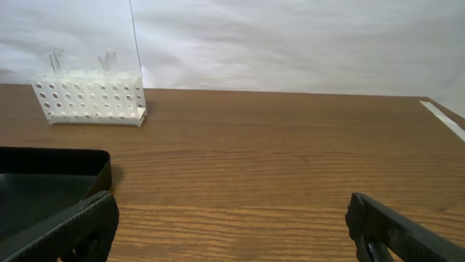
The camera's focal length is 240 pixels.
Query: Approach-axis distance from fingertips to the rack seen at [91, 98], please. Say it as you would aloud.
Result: thirty-three centimetres
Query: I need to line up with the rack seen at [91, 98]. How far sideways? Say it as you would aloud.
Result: twenty-six centimetres left
